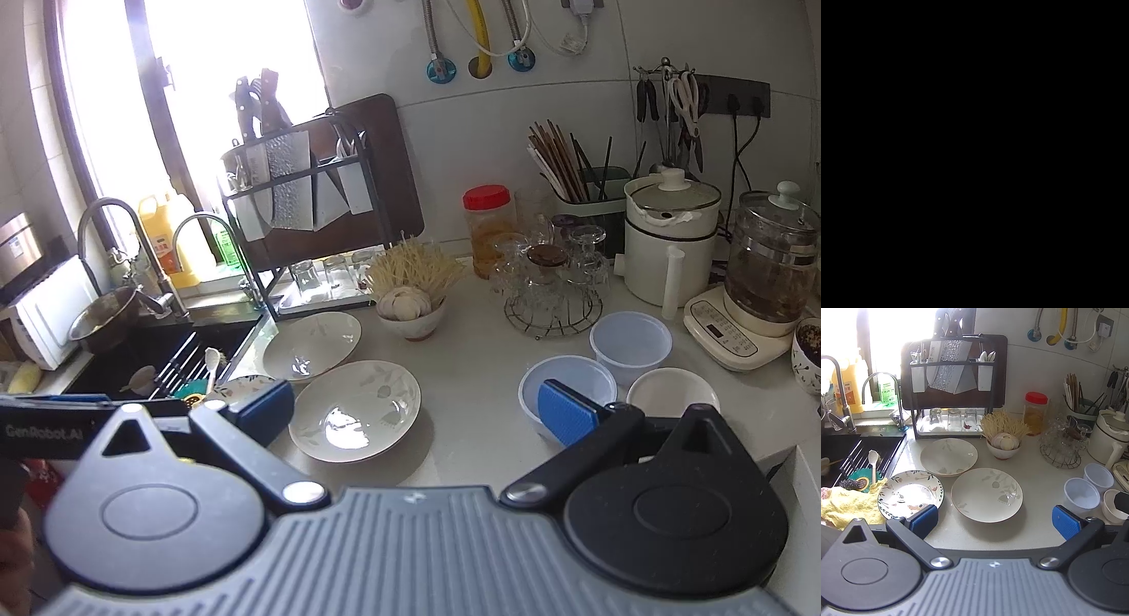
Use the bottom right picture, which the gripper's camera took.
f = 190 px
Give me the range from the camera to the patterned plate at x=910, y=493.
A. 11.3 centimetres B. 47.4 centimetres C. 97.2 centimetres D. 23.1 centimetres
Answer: B. 47.4 centimetres
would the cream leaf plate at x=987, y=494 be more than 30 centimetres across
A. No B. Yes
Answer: A. No
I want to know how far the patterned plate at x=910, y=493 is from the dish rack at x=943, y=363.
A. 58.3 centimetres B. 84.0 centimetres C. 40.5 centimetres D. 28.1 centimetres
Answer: C. 40.5 centimetres
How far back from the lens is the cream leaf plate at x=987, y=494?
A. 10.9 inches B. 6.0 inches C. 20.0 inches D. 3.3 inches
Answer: C. 20.0 inches
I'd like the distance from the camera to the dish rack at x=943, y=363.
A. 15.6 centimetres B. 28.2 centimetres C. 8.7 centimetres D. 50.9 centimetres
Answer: D. 50.9 centimetres
